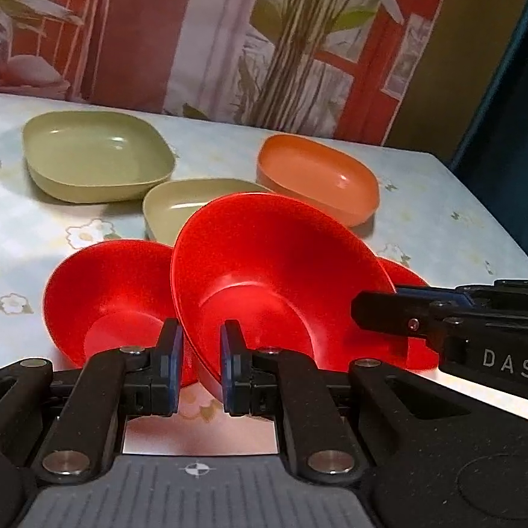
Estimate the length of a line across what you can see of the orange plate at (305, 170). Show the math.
Actual size ≈ 15.3 cm
Edges: (261, 149), (378, 205)
Size in pixels = sqrt((378 - 261)^2 + (205 - 149)^2) = 130 px
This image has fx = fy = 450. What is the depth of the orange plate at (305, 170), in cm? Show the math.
Distance = focal length * actual size / size in pixels = 450 * 15.3 / 130 = 53.0 cm
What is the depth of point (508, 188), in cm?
62.2
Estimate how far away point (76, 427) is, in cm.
6.9
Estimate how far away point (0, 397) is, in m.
0.080
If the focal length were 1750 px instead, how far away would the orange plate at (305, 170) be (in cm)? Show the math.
Distance = focal length * actual size / size in pixels = 1750 * 15.3 / 130 = 206.0 cm
